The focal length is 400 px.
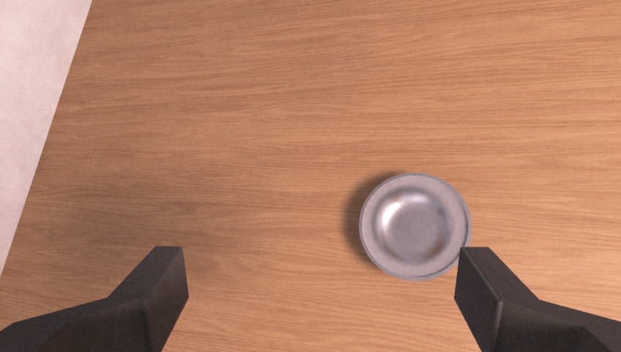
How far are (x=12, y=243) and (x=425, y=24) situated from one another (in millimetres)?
617

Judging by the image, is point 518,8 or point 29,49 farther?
point 29,49

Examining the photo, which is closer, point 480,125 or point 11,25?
point 480,125

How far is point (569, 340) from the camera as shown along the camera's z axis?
93 mm

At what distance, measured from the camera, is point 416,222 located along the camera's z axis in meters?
0.389

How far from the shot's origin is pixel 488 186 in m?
0.383

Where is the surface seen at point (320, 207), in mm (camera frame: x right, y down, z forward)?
(11, 34, 429)

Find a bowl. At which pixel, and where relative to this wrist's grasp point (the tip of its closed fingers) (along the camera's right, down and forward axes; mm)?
(414,226), offset (99, 17, 255)

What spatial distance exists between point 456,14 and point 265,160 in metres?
0.276

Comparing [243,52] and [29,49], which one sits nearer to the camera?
[243,52]

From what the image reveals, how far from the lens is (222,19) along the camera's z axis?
0.564 metres

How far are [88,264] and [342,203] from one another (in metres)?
0.334

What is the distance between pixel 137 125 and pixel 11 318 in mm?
294

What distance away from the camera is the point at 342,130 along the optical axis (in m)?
0.450

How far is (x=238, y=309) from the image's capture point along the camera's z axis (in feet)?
1.382

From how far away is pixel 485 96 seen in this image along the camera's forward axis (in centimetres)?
41.1

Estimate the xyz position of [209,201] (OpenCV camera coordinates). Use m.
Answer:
(-0.121, 0.030, 0.475)

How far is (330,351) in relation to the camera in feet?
1.246
